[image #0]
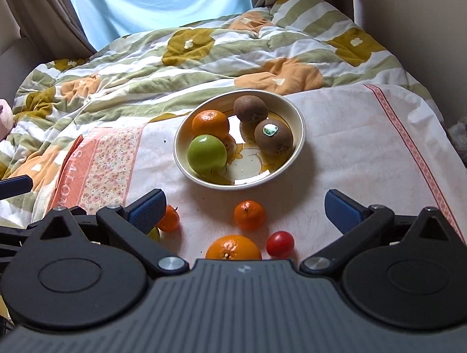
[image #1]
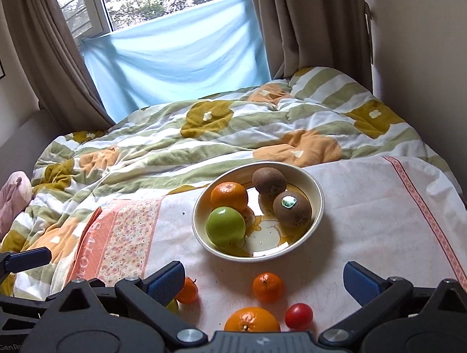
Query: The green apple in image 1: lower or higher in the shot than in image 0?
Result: lower
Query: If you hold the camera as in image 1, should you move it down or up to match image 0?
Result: down
